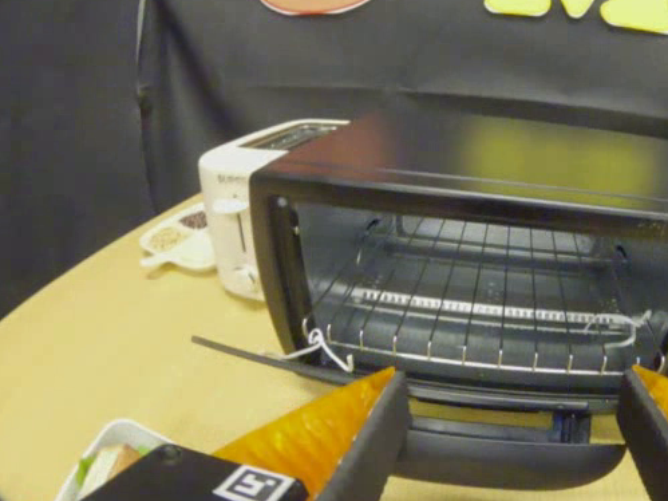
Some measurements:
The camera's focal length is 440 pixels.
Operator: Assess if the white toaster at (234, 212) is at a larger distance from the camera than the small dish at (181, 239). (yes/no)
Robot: No.
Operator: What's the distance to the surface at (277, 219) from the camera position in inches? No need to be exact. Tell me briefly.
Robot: Estimated at 10 in.
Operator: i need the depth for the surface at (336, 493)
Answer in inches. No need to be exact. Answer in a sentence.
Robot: The surface at (336, 493) sits about 3 in away.
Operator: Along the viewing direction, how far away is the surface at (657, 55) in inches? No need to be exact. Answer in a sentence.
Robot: The surface at (657, 55) sits about 19 in away.
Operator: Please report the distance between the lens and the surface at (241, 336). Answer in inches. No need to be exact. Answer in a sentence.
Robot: Its depth is about 16 in.
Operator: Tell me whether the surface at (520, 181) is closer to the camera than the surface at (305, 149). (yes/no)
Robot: Yes.
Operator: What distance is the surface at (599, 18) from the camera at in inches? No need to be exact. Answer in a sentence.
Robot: It's 20 in away.
